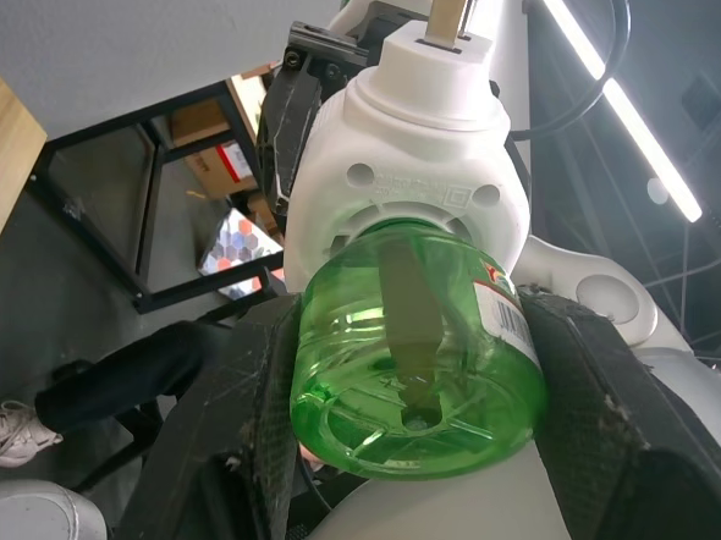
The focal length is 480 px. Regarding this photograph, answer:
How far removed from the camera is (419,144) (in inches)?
3.54

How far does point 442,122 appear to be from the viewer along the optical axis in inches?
3.48

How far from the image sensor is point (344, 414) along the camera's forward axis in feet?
0.256

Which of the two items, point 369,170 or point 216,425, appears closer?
point 216,425

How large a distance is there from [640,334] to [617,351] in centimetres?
26.5

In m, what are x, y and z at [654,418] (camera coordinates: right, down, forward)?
(0.037, 0.019, 0.061)

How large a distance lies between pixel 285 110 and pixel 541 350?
0.108 m

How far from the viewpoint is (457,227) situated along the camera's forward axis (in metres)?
0.104

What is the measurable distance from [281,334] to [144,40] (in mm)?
802

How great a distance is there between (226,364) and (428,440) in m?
0.035

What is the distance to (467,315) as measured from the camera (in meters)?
0.073

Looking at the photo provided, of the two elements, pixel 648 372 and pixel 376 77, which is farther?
pixel 376 77

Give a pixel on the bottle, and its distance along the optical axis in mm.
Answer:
(419, 364), 71 mm

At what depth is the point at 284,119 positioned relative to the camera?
14.7cm

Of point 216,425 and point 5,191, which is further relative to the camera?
point 5,191

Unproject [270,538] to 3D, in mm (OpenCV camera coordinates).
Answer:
(-12, 37, 67)

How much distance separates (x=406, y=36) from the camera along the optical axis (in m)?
0.095

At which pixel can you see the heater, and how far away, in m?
[406, 132], 0.089 m

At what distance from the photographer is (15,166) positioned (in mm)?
441
